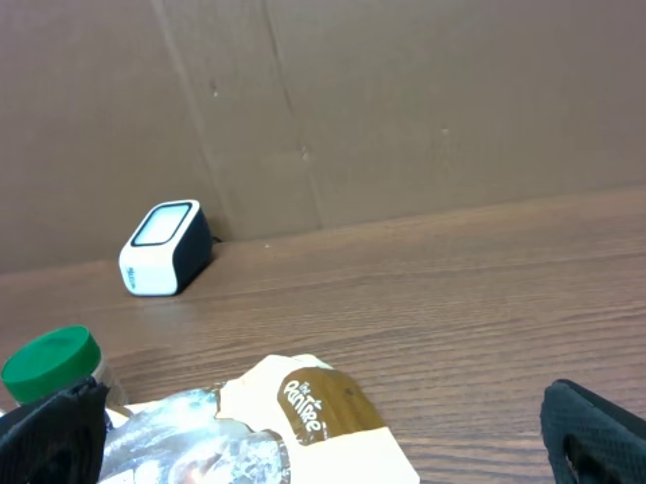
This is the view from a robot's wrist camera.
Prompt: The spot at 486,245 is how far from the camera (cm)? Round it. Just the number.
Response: 50

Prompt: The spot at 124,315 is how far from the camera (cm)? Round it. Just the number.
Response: 56

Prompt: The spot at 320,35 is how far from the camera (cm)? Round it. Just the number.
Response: 54

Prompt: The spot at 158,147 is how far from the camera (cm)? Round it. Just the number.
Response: 66

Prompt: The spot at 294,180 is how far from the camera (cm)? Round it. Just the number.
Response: 64

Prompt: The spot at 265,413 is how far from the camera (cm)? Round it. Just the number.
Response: 30

